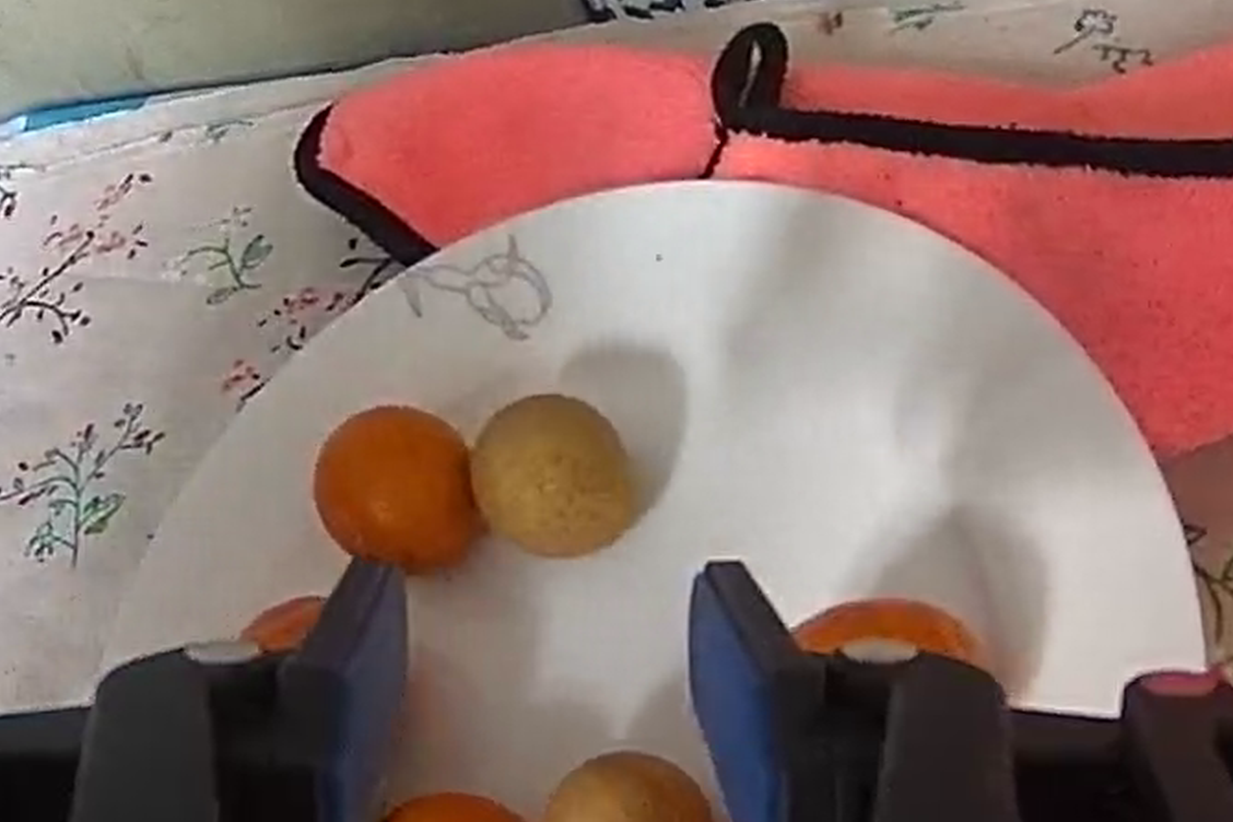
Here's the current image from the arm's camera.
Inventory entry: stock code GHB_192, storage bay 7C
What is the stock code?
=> GHB_192
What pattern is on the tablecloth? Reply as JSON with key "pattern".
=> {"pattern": "floral sprigs"}
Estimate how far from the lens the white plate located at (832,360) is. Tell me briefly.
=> 22.9 cm from the camera.
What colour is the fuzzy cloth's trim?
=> Black
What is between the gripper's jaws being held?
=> Nothing is being held
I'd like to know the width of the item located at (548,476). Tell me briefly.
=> 2.8 cm
